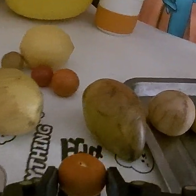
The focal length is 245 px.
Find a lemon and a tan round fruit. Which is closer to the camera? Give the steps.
Lemon: pixel (47, 47), depth ≈ 25.9 cm
Tan round fruit: pixel (171, 113), depth ≈ 22.5 cm
Comparison: 22.5 < 25.9
Closer to the camera: tan round fruit
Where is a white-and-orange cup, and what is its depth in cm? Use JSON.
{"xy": [121, 7], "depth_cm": 38.3}
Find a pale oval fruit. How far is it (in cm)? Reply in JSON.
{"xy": [6, 101], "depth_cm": 17.1}
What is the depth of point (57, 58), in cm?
26.7
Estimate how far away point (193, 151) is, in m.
0.230
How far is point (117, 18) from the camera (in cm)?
39.6
